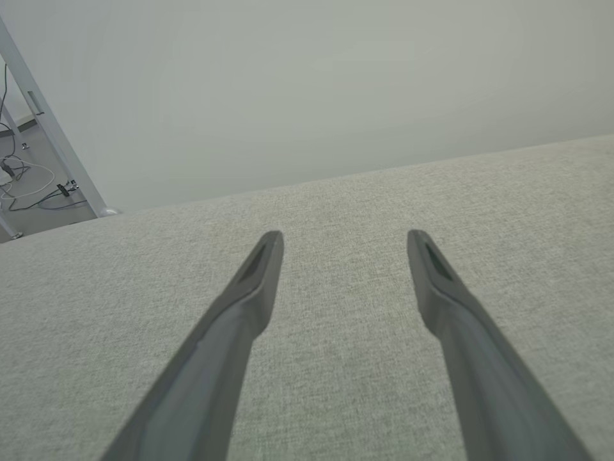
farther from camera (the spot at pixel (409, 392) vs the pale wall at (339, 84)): the pale wall at (339, 84)
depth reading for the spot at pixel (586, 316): 5.4 inches
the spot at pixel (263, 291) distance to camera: 3.2 inches
